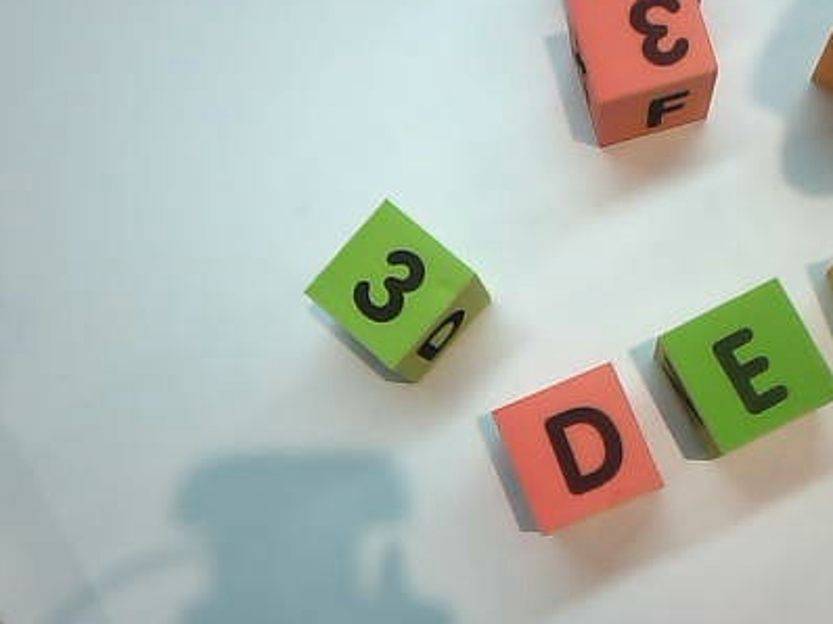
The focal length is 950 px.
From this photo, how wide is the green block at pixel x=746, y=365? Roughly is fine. 52mm wide.
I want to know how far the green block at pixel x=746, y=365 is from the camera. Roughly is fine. Roughly 357mm from the viewpoint.
